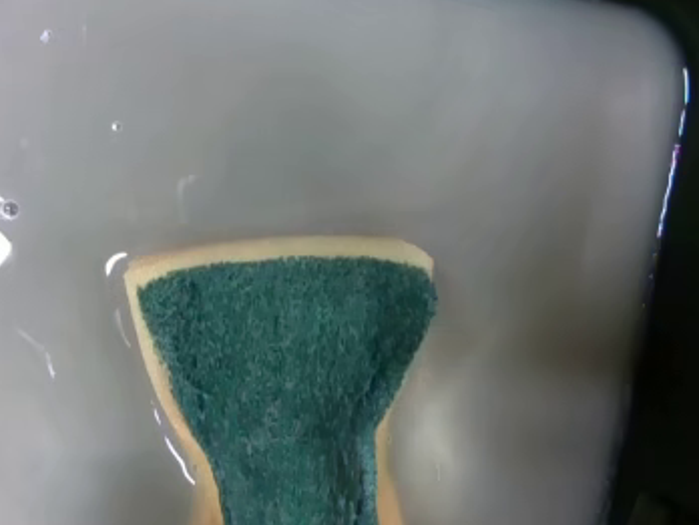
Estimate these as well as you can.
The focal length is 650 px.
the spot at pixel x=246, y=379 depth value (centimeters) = 11
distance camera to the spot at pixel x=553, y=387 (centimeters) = 15
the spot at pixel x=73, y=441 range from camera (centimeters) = 13
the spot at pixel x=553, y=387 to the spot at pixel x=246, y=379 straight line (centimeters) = 7
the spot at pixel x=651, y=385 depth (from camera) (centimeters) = 14
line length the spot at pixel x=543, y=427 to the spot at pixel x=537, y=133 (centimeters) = 6
